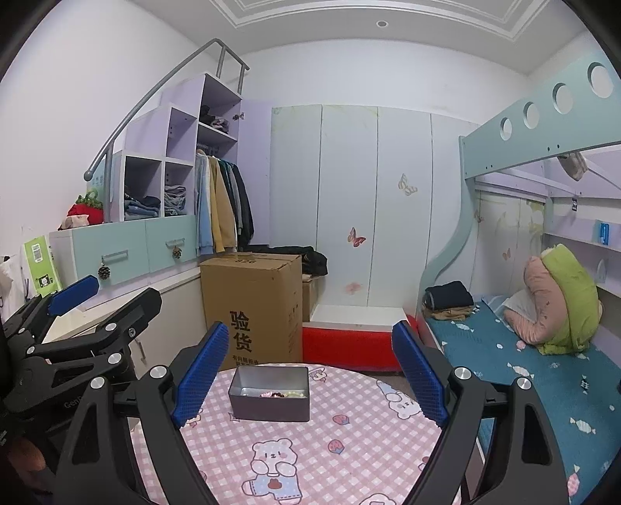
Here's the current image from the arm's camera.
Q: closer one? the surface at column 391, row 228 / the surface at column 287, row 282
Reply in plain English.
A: That would be the surface at column 287, row 282.
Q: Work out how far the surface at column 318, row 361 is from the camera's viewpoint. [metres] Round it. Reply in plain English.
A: About 1.5 meters.
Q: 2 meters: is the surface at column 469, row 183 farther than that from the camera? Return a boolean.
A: false
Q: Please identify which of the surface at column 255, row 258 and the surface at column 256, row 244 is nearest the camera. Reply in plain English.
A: Closer: the surface at column 255, row 258
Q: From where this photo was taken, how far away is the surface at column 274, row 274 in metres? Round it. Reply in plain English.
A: The surface at column 274, row 274 sits about 1.0 meters away.
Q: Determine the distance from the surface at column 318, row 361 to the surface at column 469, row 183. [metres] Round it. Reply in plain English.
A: It comes to 1.6 meters.
